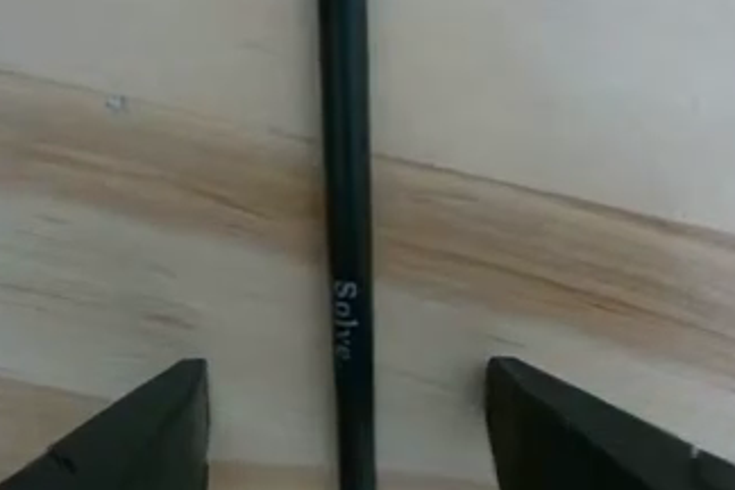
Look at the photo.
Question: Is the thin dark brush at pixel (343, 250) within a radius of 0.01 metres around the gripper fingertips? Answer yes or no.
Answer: no

